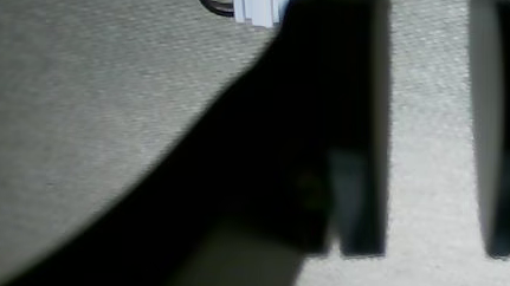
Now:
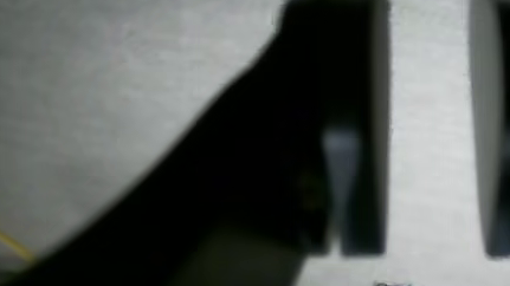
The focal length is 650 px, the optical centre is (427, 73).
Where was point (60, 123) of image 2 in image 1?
[71, 211]
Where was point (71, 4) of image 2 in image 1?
[89, 99]
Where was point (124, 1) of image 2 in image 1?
[140, 98]
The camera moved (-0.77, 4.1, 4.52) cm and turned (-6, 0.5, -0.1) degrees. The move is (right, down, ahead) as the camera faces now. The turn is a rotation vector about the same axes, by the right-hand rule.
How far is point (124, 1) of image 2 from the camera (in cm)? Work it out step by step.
In image 1: (140, 98)
Lens distortion: small
Without the rotation = (140, 98) rotated by (6, -0.5, 0.1) degrees = (133, 29)
Shift in y = 29 - 1 = 28 px
Pixels from centre = 29 - 73 = -44 px
Depth = (focal length · move down - pixels from centre · move ahead) / shift = (650 · 4.1 - (-44) · 4.52) / 28 = (2665 - (-198.88)) / 28 = 2863.88 / 28 = 102.3 cm
